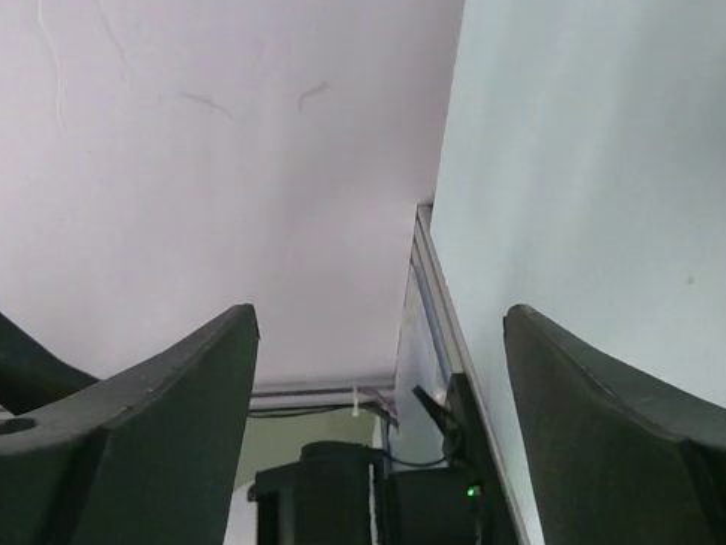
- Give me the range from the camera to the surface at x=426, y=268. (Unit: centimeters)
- 59.5 cm
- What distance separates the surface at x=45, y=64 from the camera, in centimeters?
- 47.7 cm
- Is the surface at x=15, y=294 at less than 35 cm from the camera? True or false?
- False
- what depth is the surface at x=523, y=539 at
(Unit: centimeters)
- 35.6 cm
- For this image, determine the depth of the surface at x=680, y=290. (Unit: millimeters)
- 219 mm
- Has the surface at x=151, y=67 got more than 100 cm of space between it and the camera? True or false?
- False
